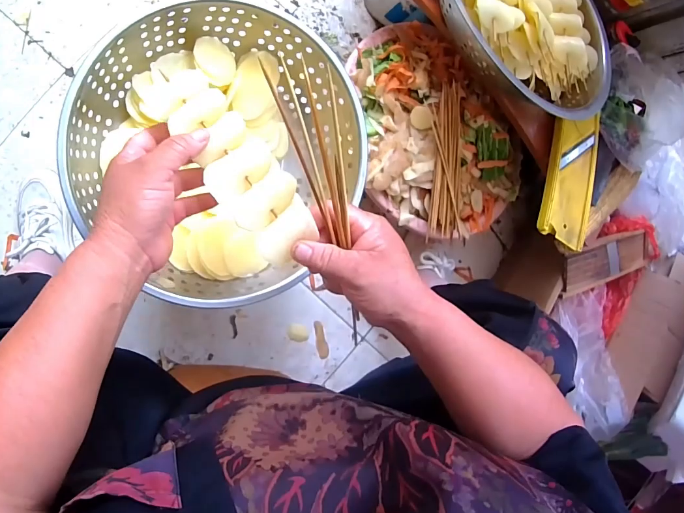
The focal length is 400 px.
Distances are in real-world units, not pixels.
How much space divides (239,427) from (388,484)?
0.115 m

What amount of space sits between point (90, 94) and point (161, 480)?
36.3 cm

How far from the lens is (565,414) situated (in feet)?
1.026

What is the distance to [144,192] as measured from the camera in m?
0.243

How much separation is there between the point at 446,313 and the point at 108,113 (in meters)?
0.405

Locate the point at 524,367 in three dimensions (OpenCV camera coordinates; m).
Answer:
(0.167, 0.097, 0.324)

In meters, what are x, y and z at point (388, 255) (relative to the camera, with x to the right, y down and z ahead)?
(0.036, -0.001, 0.311)

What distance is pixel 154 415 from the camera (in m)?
0.356

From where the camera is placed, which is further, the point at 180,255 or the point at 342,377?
the point at 342,377

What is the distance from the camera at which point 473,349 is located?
0.322m

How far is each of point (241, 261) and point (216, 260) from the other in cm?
3.0

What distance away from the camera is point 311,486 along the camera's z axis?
0.715 feet

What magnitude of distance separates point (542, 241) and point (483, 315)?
472 mm

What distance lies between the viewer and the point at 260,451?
0.241 metres

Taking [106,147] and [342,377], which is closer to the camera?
[106,147]

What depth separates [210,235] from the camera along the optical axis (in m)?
0.423

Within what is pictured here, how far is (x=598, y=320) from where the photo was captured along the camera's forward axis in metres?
0.802

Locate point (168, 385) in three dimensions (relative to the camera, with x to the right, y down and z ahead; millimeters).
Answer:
(-196, 152, 417)

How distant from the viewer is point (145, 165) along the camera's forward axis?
246 millimetres

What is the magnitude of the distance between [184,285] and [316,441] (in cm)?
23.8
